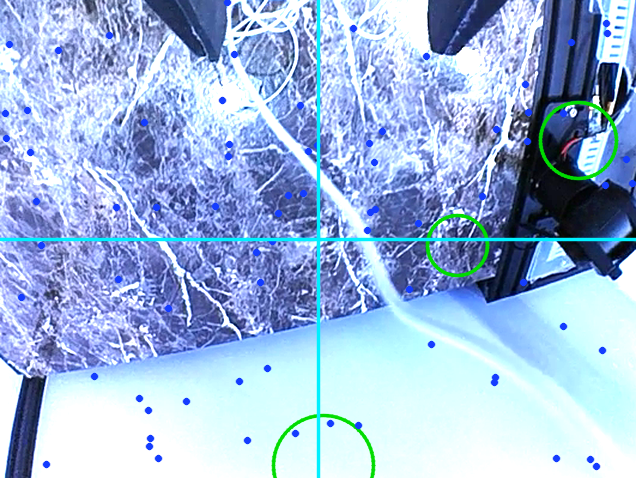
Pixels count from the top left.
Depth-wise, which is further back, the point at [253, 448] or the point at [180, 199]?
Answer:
The point at [253, 448].
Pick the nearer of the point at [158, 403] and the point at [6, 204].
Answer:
The point at [6, 204].
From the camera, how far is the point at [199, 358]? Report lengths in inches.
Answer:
About 21.1 inches.
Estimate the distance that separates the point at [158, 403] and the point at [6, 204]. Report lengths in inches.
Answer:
About 12.6 inches.
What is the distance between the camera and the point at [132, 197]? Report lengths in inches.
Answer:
About 13.6 inches.
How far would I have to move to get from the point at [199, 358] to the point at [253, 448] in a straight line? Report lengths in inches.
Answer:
About 6.0 inches.
